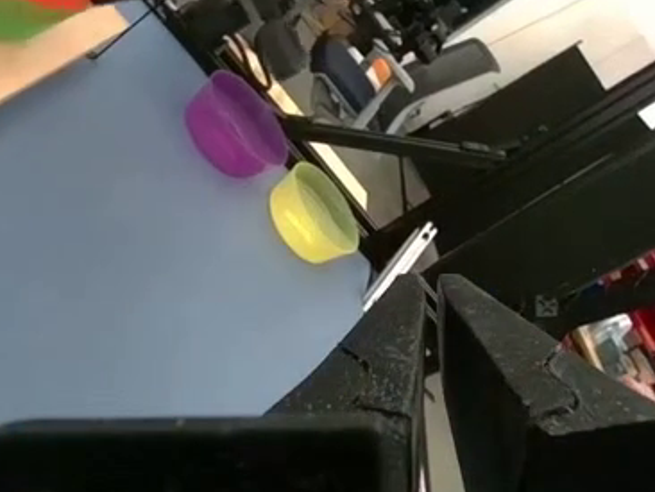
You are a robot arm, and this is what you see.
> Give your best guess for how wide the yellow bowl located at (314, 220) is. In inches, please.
4.5 inches
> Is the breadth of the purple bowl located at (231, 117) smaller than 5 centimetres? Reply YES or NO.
NO
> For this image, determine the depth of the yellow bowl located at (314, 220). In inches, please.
25.4 inches
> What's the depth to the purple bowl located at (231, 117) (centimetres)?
62.5 centimetres
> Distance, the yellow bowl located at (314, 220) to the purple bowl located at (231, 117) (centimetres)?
14.4 centimetres
